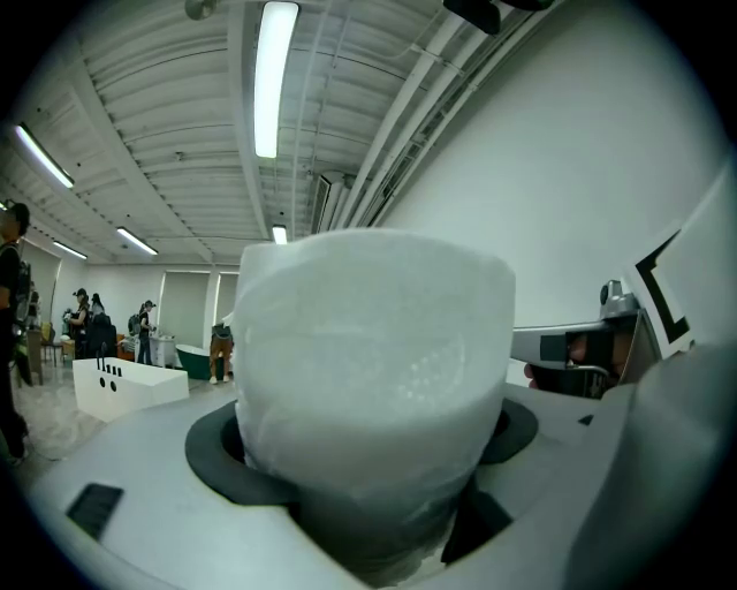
Question: Figure out whether the spot at 316,222 or the spot at 268,190 is nearer the camera.
Answer: spot at 268,190

Question: Can you tell if the spot at 388,197 is closer to the camera than the spot at 478,236? Reply YES or NO.
Answer: NO

Question: Of the spot at 400,213 and the spot at 312,206, which sits deeper in the scene?
Answer: spot at 312,206

